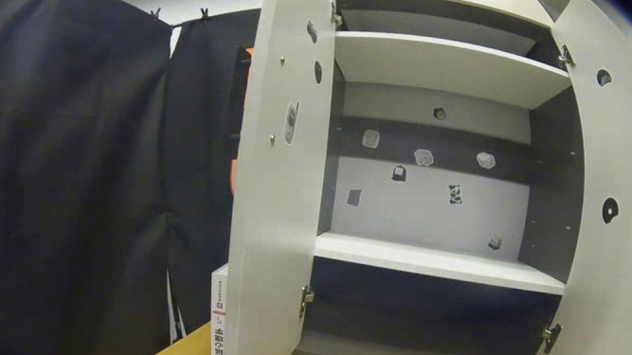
| shallower of the spot at [88, 347] and the spot at [23, 190] | the spot at [23, 190] |
| depth order the spot at [203, 262] vs the spot at [452, 112] - farther | the spot at [203, 262] |
| the cabinet seen at [439, 184] camera range | 0.706 m |
| point-to-point distance the cabinet seen at [439, 184]–the spot at [66, 86] | 1.075 m |
